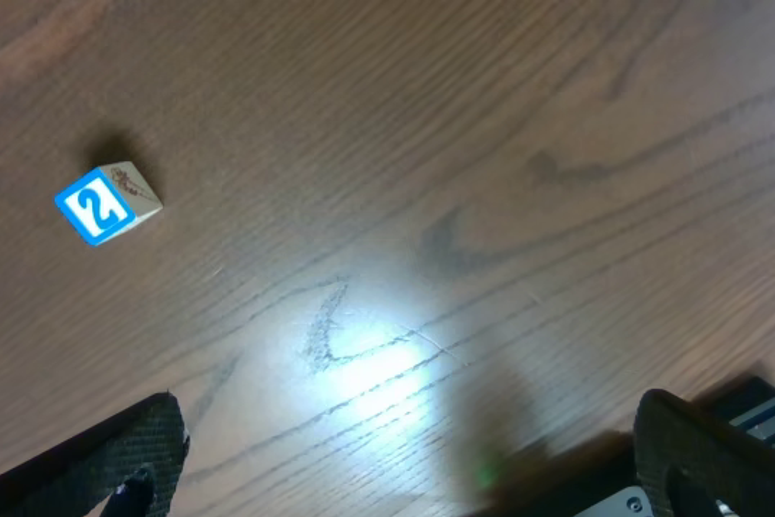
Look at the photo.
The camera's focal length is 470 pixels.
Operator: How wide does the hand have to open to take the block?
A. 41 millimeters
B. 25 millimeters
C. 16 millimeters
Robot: A.
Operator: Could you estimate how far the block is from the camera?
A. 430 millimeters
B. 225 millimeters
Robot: B.
